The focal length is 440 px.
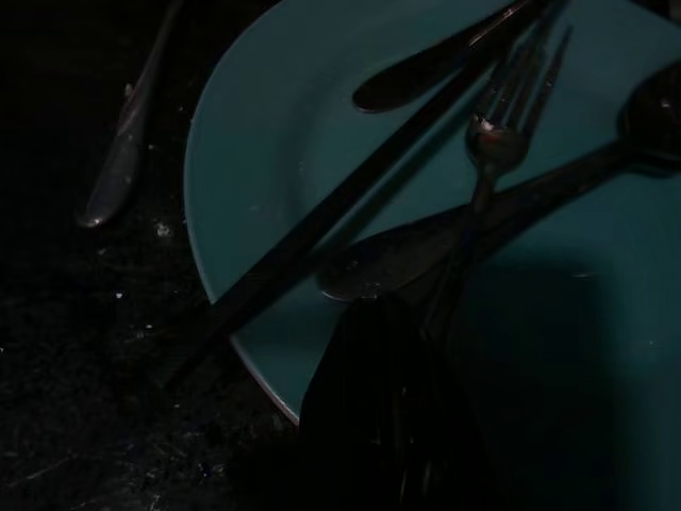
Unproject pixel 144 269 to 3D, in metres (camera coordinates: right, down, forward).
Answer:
(-0.064, 0.006, 0.140)

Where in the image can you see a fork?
[493, 137]

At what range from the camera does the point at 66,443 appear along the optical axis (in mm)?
117

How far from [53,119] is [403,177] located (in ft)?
0.45

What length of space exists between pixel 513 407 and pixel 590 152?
0.10 metres

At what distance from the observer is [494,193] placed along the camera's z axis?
126 millimetres

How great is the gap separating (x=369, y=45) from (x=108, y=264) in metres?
0.12

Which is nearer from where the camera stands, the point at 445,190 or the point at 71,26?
the point at 445,190

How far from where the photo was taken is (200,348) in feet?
0.35

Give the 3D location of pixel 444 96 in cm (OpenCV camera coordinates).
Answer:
(4.0, -6.0, 16.5)

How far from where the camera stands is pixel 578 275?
12.0cm

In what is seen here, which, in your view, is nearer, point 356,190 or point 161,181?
point 356,190

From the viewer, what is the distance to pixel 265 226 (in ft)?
0.43

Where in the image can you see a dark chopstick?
[336, 201]

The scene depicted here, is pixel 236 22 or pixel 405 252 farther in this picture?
pixel 236 22

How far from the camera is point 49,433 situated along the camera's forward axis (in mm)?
118

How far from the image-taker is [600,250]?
0.407ft

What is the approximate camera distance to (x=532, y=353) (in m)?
0.11
